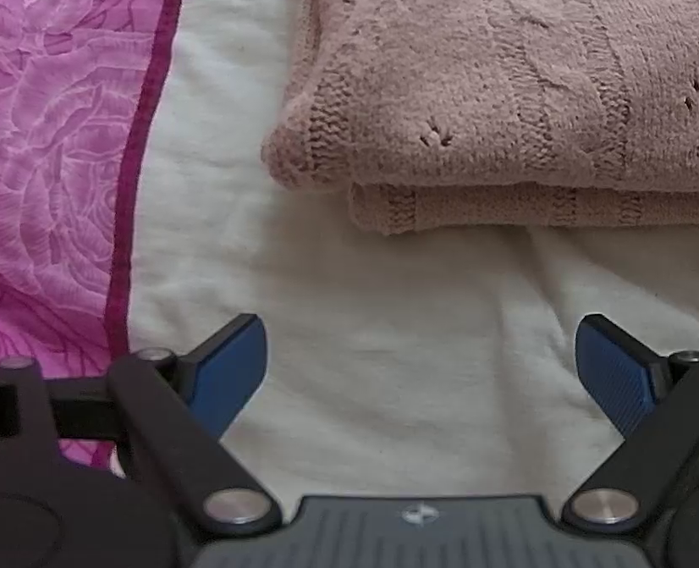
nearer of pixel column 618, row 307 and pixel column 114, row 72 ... pixel column 618, row 307
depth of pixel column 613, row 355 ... 11.4 cm
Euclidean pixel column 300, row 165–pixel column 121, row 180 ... 8.3 cm
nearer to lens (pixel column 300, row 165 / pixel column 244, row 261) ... pixel column 300, row 165
